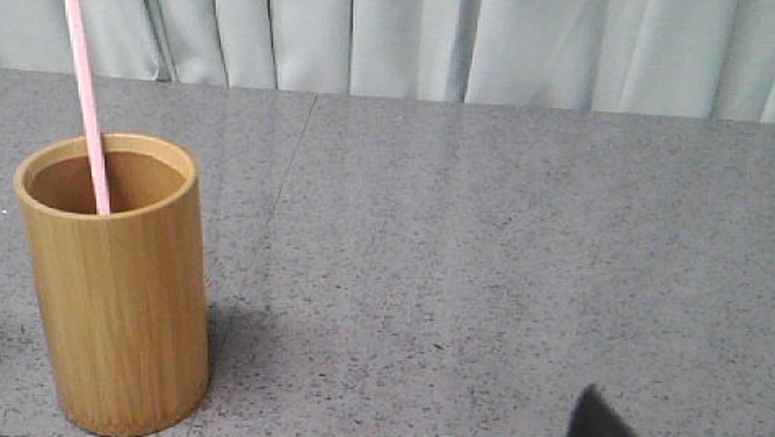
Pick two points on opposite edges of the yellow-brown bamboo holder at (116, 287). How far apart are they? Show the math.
Real size ≈ 7.6 cm
Opposite edges: (37, 292), (203, 277)
Size in pixels = √((203 − 37)² + (292 − 277)²) = 167 px
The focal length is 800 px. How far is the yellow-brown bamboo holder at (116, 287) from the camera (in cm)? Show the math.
Depth = focal length × real size ÷ size in pixels = 800 × 7.6 ÷ 167 = 36.4 cm
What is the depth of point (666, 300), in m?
0.502
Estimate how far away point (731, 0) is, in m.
0.668
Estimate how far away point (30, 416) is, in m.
0.418
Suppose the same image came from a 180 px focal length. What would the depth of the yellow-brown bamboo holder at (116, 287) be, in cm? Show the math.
Depth = focal length × real size ÷ size in pixels = 180 × 7.6 ÷ 167 = 8.2 cm
